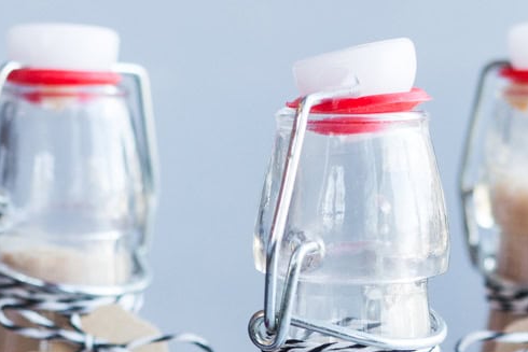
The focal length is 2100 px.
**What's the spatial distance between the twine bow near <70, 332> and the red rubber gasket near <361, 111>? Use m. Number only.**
0.103

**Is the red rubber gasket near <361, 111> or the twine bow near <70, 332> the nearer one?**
red rubber gasket

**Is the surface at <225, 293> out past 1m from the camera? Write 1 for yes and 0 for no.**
0

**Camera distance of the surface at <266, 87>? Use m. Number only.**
0.771

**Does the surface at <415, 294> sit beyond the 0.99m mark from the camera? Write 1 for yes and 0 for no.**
0

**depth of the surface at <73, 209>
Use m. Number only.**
0.508

